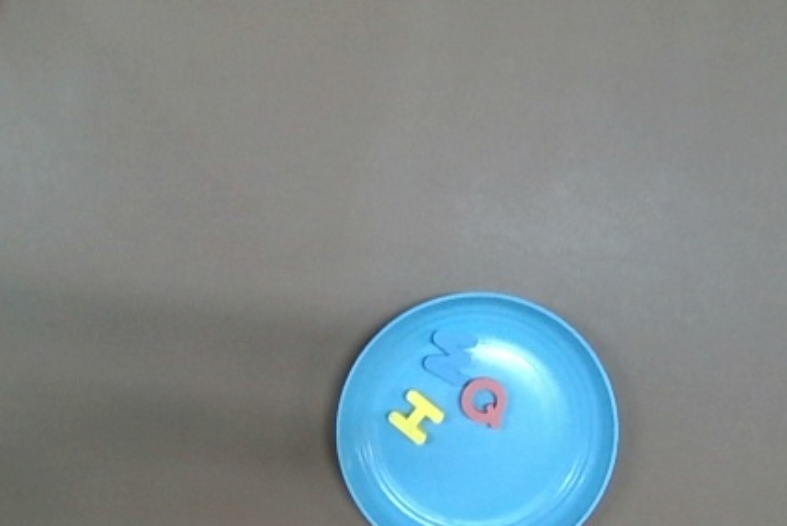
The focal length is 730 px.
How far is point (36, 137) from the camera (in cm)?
51.5
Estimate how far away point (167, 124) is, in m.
0.515
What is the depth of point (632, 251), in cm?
52.2
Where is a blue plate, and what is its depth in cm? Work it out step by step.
Pixel: (479, 416)
Opposite edges: (337, 431), (617, 431)
Apparent span = 617 - 337 = 280 px
Actual span: about 19.7 cm
Depth = focal length * actual span / apparent span = 730 * 19.7 / 280 = 51.4 cm
